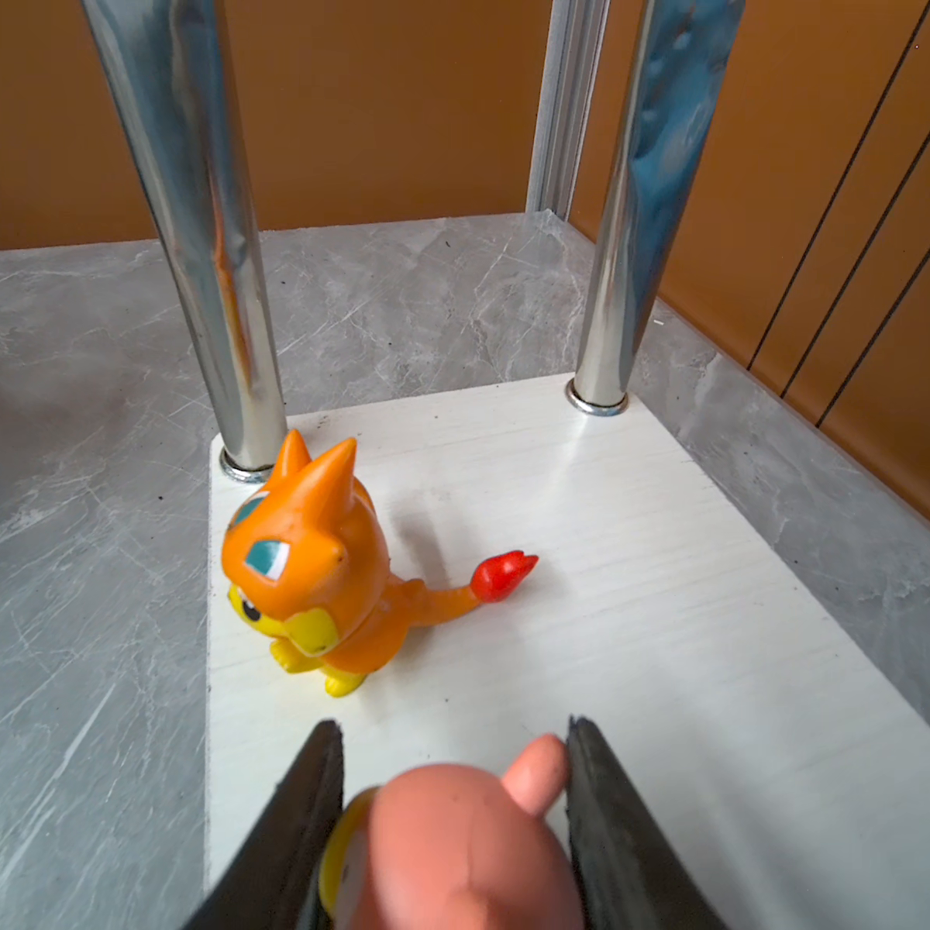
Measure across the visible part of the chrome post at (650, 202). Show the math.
True size ≈ 3.0 cm
Endpoints: (608, 191), (683, 211)
Apparent size = sqrt((683 - 608)^2 + (211 - 191)^2) = 78 px
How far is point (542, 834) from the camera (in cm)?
7.4
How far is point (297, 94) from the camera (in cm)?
51.2
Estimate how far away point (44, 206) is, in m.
0.50
